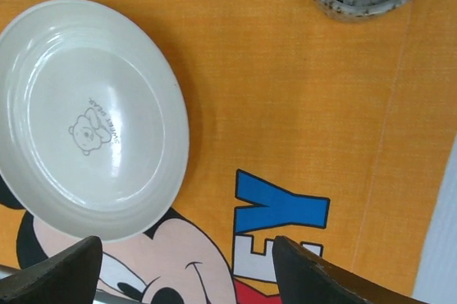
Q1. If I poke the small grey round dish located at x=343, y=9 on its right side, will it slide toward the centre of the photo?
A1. yes

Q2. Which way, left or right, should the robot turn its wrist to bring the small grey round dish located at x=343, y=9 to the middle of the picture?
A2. right

